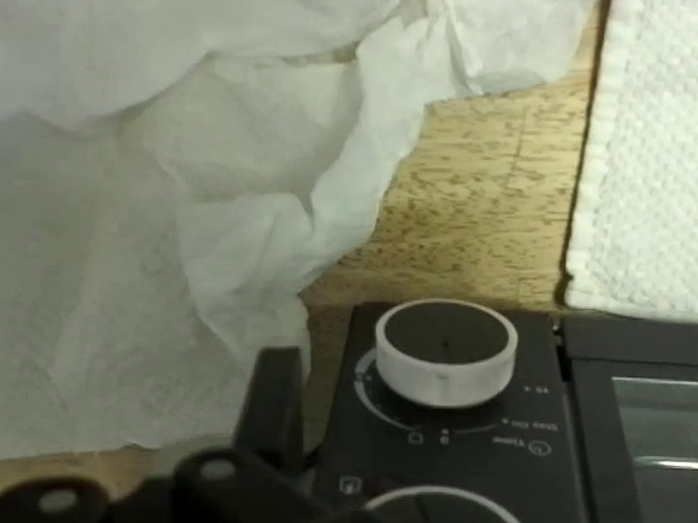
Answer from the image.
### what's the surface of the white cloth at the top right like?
bumpy, woven texture

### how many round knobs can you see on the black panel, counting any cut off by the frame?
two

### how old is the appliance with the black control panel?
can't tell from a photo

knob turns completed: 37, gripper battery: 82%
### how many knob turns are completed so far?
37 knob turns have been completed.

### Planning a pinch grasp on the bottom dial at (446, 354): how wide is it, in inches? Reply in plain English.
I'd say 1.6in.

